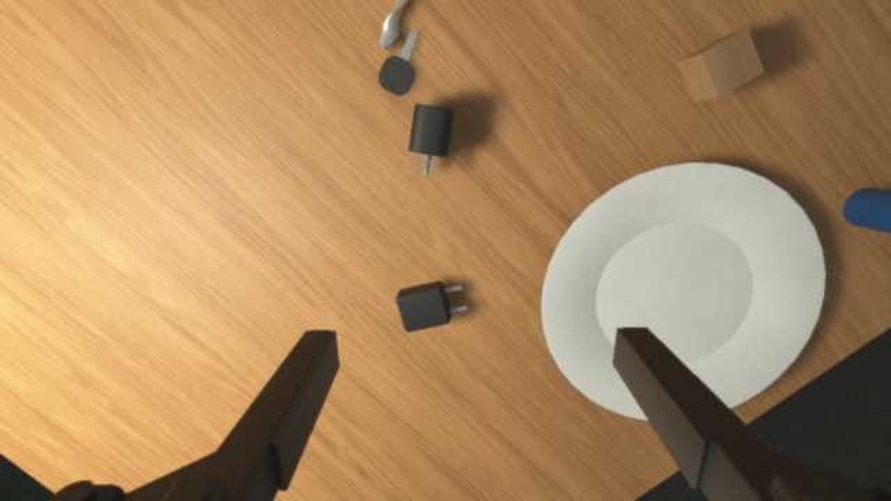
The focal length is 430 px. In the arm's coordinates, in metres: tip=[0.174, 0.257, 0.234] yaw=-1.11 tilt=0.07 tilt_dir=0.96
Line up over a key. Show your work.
Key: at (398, 70)
Going straight down, the gripper lands at: (467, 199)
Gap right in the picture ~ -0.054 m
Gap up in the picture ~ 0.101 m
Picture right, in the arm's axes = (cos(yaw), sin(yaw)) = (cos(-1.11), sin(-1.11)) = (0.445, -0.896)
Picture up, in the arm's axes = (-sin(yaw), cos(yaw)) = (0.896, 0.445)
Move = gap right * picture right + gap up * picture up = -0.054 * (0.445, -0.896) + 0.101 * (0.896, 0.445) = (0.066, 0.093) m
New position = tip + move = (0.174, 0.257) + (0.066, 0.093) = (0.240, 0.350) m
Length of the move = sqrt(0.066**2 + 0.093**2) = 0.114 m
Lined up before moving (within 0.02 m)? 0.114 >= 0.02, so no
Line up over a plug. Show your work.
Plug: at (426, 305)
Going straight down, the gripper lands at: (467, 199)
Gap right in the picture ~ -0.035 m
Gap up in the picture ~ -0.086 m
Picture right, in the arm's axes = (cos(yaw), sin(yaw)) = (cos(-1.11), sin(-1.11)) = (0.445, -0.896)
Picture up, in the arm's axes = (-sin(yaw), cos(yaw)) = (0.896, 0.445)
Move = gap right * picture right + gap up * picture up = -0.035 * (0.445, -0.896) + (-0.086) * (0.896, 0.445) = (-0.093, -0.007) m
New position = tip + move = (0.174, 0.257) + (-0.093, -0.007) = (0.081, 0.250) m
Length of the move = sqrt((-0.093)**2 + (-0.007)**2) = 0.093 m
Lined up before moving (within 0.02 m)? 0.093 >= 0.02, so no
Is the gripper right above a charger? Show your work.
Charger: at (430, 134)
Going straight down, the gripper lands at: (467, 199)
Gap right in the picture ~ -0.027 m
Gap up in the picture ~ 0.053 m
Picture right, in the arm's axes = (cos(yaw), sin(yaw)) = (cos(-1.11), sin(-1.11)) = (0.445, -0.896)
Picture up, in the arm's axes = (-sin(yaw), cos(yaw)) = (0.896, 0.445)
Move = gap right * picture right + gap up * picture up = -0.027 * (0.445, -0.896) + 0.053 * (0.896, 0.445) = (0.035, 0.048) m
New position = tip + move = (0.174, 0.257) + (0.035, 0.048) = (0.209, 0.305) m
Length of the move = sqrt(0.035**2 + 0.048**2) = 0.059 m
Lined up (within 0.02 m)? 0.059 >= 0.02, so no
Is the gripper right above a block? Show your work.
Block: at (721, 66)
Going straight down, the gripper lands at: (467, 199)
Gap right in the picture ~ 0.175 m
Gap up in the picture ~ 0.095 m
Picture right, in the arm's axes = (cos(yaw), sin(yaw)) = (cos(-1.11), sin(-1.11)) = (0.445, -0.896)
Picture up, in the arm's axes = (-sin(yaw), cos(yaw)) = (0.896, 0.445)
Move = gap right * picture right + gap up * picture up = 0.175 * (0.445, -0.896) + 0.095 * (0.896, 0.445) = (0.163, -0.115) m
New position = tip + move = (0.174, 0.257) + (0.163, -0.115) = (0.337, 0.142) m
Length of the move = sqrt(0.163**2 + (-0.115)**2) = 0.199 m
Lined up (within 0.02 m)? 0.199 >= 0.02, so no
